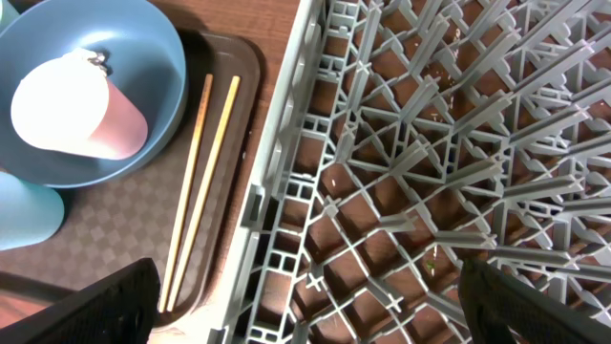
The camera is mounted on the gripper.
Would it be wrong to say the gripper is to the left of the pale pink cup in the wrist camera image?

yes

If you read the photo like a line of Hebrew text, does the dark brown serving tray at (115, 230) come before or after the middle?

after

